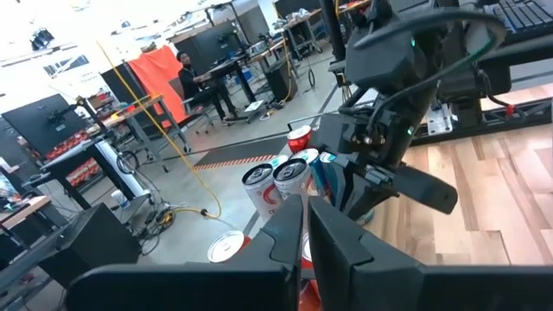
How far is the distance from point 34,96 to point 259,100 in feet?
11.899

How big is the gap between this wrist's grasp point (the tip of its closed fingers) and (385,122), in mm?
220

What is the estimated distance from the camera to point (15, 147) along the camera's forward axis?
10.428 ft

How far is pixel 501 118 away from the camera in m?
0.597

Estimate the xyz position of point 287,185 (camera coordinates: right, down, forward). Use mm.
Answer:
(12, 39, 397)

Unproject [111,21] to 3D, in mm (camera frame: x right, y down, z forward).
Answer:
(-3053, -2491, 5036)

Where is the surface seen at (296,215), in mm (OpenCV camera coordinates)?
(5, 17, 84)

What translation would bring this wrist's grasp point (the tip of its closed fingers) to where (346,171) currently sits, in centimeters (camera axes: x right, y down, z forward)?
(6.9, -0.3, 22.0)

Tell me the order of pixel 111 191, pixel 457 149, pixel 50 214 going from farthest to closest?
pixel 111 191
pixel 50 214
pixel 457 149

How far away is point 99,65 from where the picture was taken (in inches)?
199.09

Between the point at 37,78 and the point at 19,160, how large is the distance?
2.129 m

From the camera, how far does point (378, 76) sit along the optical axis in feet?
0.809

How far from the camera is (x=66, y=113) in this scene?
2.766 m

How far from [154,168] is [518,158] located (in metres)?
4.664

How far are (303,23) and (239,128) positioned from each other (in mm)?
2699

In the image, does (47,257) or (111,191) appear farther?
(111,191)

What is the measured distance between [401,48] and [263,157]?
9.582 feet

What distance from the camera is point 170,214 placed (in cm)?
286.1

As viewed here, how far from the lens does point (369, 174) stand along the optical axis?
1.019 feet

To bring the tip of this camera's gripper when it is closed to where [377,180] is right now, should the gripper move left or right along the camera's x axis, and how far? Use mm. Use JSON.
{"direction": "right", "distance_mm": 95}

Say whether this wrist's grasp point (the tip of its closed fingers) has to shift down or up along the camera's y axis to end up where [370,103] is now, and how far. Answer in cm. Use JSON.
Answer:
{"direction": "up", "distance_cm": 8.1}

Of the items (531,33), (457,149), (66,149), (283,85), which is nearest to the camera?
(457,149)

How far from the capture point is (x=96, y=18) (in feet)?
16.119

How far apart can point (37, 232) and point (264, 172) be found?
110.84 inches

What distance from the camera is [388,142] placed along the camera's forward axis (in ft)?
0.975

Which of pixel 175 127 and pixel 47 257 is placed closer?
pixel 47 257
